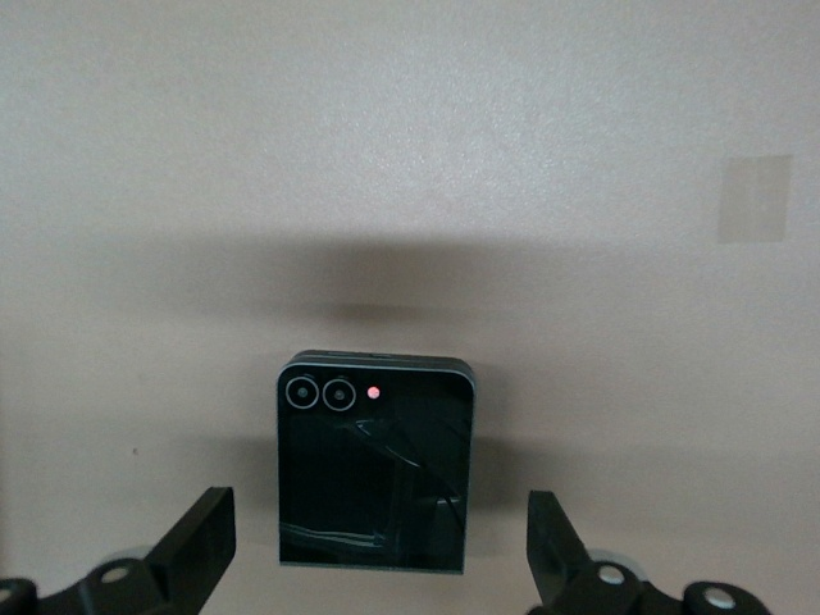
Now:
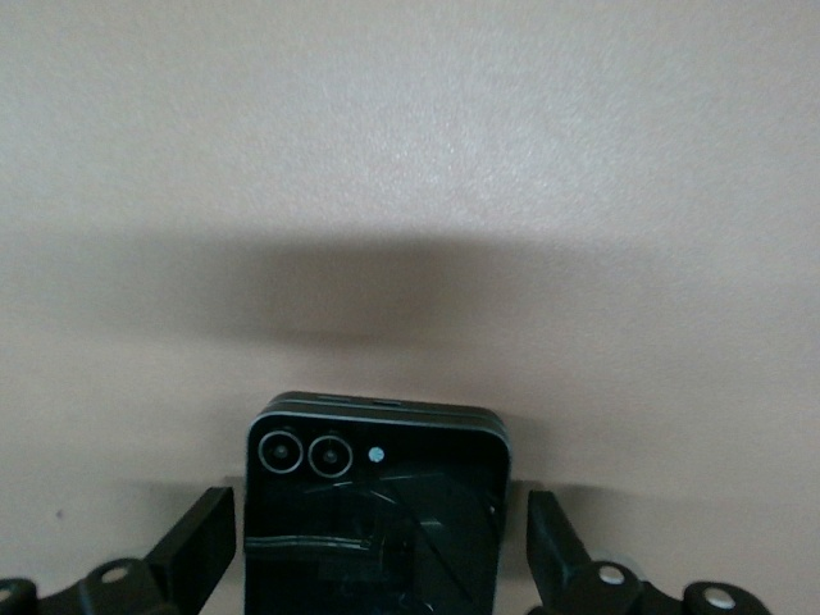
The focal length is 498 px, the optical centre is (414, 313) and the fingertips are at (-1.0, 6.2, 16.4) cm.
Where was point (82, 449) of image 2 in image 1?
[150, 400]
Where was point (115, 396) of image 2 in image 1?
[174, 358]
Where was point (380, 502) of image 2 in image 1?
[378, 428]
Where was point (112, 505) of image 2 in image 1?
[174, 444]
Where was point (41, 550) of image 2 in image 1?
[123, 483]
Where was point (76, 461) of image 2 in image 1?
[146, 410]
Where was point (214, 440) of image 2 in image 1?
[251, 388]
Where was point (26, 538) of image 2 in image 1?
[111, 473]
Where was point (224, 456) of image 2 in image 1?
[259, 402]
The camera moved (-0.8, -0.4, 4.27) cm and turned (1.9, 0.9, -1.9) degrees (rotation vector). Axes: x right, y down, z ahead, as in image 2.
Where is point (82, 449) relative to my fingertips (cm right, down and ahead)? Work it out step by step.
Same point in image 1: (150, 400)
Lens distortion: small
With the camera's turn undone = (150, 400) rotated by (-1.9, -0.9, 1.9) degrees = (135, 409)
Shift in x = 135 - 82 = 53 px
Pixels from centre = 135 - 414 = -279 px
Depth = (focal length * move right - pixels from centre * move ahead) / shift = (498 * (-0.8) - (-279) * 4.27) / 53 = (-398.4 - (-1191.33)) / 53 = 792.93 / 53 = 15.0 cm
Right of the camera = (x - centre x) * depth / focal length = (82 - 414) * 15.0 / 498 = -10.0 cm
Down from the camera = (y - centre y) * depth / focal length = (449 - 313) * 15.0 / 498 = 4.1 cm
Offset = (right, down, depth) - fingertips = (-10.0, 4.1, 15.0) - (-1.0, 6.2, 16.4) = (-9.0, -2.1, -1.4) cm
Would closing now pinch that exact spot? no
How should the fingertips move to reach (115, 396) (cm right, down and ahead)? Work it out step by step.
Same point in image 1: (174, 358)
Lens distortion: small
With the camera's turn undone = (174, 358) rotated by (-1.9, -0.9, 1.9) degrees = (162, 367)
Shift in x = 162 - 115 = 47 px
Pixels from centre = 162 - 414 = -252 px
Depth = (focal length * move right - pixels from centre * move ahead) / shift = (498 * (-0.8) - (-252) * 4.27) / 47 = (-398.4 - (-1076.04)) / 47 = 677.64 / 47 = 14.4 cm
Right of the camera = (x - centre x) * depth / focal length = (115 - 414) * 14.4 / 498 = -8.6 cm
Down from the camera = (y - centre y) * depth / focal length = (396 - 313) * 14.4 / 498 = 2.4 cm
Offset = (right, down, depth) - fingertips = (-8.6, 2.4, 14.4) - (-1.0, 6.2, 16.4) = (-7.6, -3.8, -2.0) cm
Would closing now pinch that exact spot? no
